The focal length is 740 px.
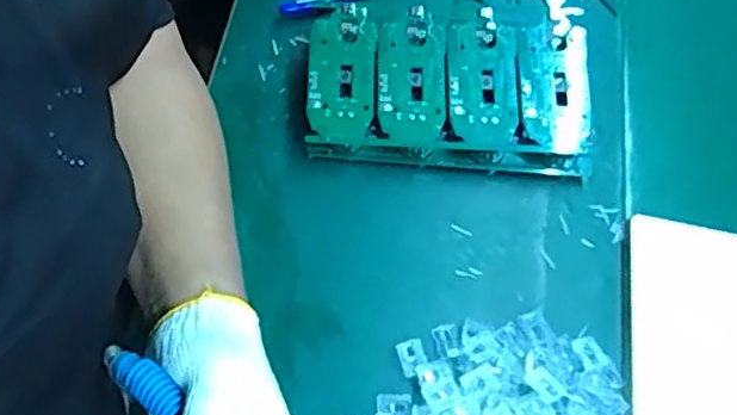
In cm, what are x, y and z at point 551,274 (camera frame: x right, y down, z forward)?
(11.3, 4.1, 49.7)

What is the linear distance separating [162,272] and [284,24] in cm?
22.6

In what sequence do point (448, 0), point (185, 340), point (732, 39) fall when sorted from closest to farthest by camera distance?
point (185, 340)
point (448, 0)
point (732, 39)

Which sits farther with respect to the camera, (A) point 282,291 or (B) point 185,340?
(A) point 282,291

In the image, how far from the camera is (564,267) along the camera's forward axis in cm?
50.0

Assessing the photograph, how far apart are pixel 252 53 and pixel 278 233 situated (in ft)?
0.462

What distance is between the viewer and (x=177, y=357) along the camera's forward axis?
0.349m

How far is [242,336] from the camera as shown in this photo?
14.40 inches

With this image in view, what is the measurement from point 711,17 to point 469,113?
40.3cm

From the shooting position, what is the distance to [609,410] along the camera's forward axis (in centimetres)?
45.8

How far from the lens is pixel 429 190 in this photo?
19.98 inches

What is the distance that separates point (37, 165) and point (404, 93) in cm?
27.5

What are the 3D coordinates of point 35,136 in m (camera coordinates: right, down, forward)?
(-0.128, -0.027, 0.270)

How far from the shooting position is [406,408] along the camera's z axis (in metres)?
0.446

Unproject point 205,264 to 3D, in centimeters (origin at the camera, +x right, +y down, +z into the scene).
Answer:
(-8.8, 3.0, 39.4)

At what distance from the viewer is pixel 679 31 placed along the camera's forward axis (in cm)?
77.4

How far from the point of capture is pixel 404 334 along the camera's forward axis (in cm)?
46.4

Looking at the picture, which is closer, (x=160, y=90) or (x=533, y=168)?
(x=160, y=90)

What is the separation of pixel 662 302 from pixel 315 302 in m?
0.214

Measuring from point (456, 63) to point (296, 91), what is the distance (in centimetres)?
11.3

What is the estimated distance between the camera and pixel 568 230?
50.8 cm

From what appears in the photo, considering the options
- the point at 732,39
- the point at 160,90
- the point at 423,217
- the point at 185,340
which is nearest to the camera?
the point at 185,340

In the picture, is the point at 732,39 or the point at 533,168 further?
the point at 732,39
